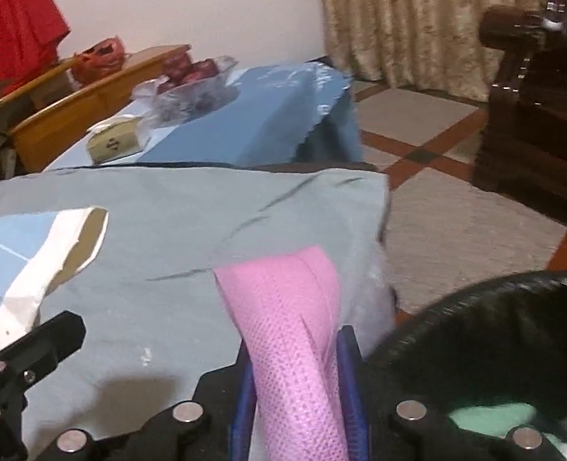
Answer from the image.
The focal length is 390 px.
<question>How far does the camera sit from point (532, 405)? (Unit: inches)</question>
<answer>10.5</answer>
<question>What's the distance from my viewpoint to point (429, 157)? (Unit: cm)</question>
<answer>146.5</answer>
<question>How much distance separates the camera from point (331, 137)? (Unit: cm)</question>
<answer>108.6</answer>
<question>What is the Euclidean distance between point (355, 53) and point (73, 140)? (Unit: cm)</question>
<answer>180.8</answer>
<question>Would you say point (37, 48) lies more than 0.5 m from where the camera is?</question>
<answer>yes</answer>
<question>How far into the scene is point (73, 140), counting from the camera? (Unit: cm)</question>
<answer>130.0</answer>
